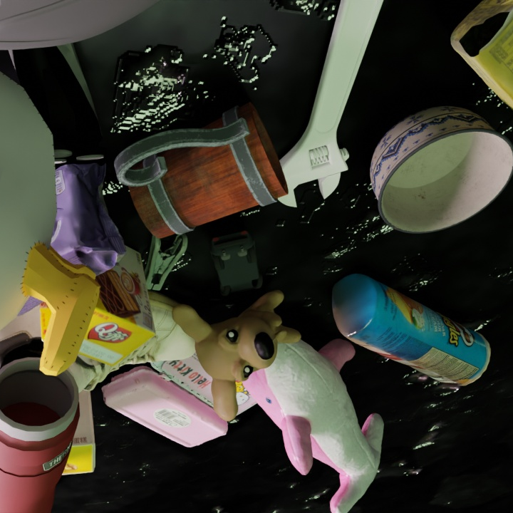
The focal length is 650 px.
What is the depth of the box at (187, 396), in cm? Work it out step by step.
Edge pixels: (117, 375), (225, 435)
True span: about 15.6 cm
Span in the image = sqrt((225 - 117)^2 + (435 - 375)^2) = 124 px
Distance from the camera = focal length * true span / span in the image = 650 * 15.6 / 124 = 81.8 cm
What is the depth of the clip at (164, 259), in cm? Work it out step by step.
Edge pixels: (185, 234), (148, 288)
True span: about 6.5 cm
Span in the image = sqrt((185 - 148)^2 + (288 - 234)^2) = 65 px
Distance from the camera = focal length * true span / span in the image = 650 * 6.5 / 65 = 65.0 cm
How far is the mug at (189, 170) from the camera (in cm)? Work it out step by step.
Edge pixels: (131, 197), (274, 148)
True span: about 12.0 cm
Span in the image = sqrt((274 - 131)^2 + (197 - 148)^2) = 151 px
Distance from the camera = focal length * true span / span in the image = 650 * 12.0 / 151 = 51.7 cm
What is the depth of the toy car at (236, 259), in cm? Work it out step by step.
Edge pixels: (229, 234), (242, 290)
True span: about 5.7 cm
Span in the image = sqrt((242 - 229)^2 + (290 - 234)^2) = 57 px
Distance from the camera = focal length * true span / span in the image = 650 * 5.7 / 57 = 65.0 cm
